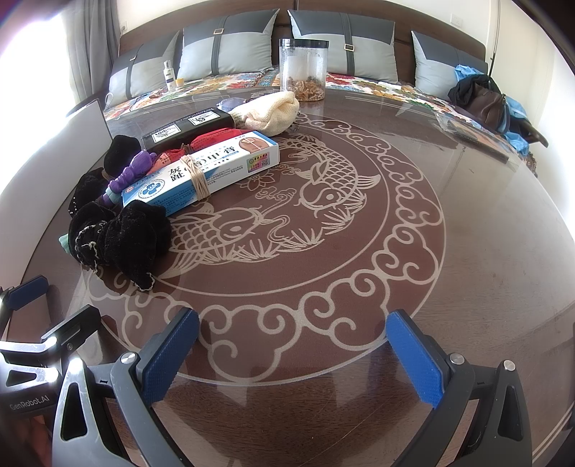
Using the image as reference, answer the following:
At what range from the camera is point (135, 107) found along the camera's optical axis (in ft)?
2.294

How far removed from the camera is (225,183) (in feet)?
0.577

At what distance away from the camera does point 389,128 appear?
0.882ft

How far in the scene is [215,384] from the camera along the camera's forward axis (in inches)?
3.67

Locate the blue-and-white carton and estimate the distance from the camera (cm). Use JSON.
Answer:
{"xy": [208, 172], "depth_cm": 15.8}

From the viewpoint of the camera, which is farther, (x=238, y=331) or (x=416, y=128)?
(x=416, y=128)

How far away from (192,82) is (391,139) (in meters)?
1.146

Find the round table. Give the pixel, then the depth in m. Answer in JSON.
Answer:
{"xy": [467, 201], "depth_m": 0.179}

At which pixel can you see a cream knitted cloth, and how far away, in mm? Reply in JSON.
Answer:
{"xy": [269, 111], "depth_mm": 192}

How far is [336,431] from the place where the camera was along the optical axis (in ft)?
0.258

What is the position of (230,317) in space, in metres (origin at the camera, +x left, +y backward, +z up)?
(0.034, -0.116, -0.039)

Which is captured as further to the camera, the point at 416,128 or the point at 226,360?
the point at 416,128

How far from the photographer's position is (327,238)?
14.8 centimetres

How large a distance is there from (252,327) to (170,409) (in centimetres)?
7.0

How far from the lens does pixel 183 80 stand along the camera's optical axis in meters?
0.814

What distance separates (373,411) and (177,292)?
0.433 ft

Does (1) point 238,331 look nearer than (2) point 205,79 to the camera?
Yes

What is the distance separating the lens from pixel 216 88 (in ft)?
2.175

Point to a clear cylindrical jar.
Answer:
[303,70]

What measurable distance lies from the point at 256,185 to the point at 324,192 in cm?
5.8

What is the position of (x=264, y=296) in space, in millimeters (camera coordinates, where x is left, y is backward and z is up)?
(15, -123, -29)
